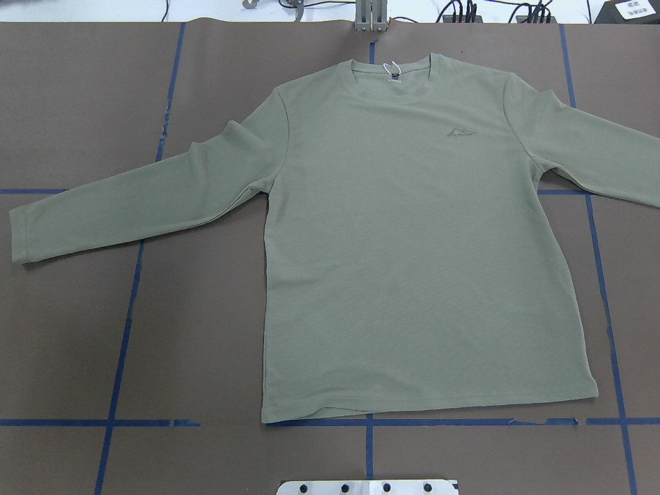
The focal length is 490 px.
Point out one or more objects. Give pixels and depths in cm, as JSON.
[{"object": "aluminium frame post", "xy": [370, 15], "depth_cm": 98.7}]
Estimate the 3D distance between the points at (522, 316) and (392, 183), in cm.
33.1
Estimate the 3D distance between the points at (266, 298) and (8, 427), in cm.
43.0
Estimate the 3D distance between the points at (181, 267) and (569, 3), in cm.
109.6
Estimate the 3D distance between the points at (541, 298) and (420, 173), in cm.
31.4
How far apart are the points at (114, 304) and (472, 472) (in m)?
0.641
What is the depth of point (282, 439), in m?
0.747
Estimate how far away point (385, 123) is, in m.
0.954
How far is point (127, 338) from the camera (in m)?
0.797
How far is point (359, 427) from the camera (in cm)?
75.7
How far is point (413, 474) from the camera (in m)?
0.732
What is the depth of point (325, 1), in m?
1.206
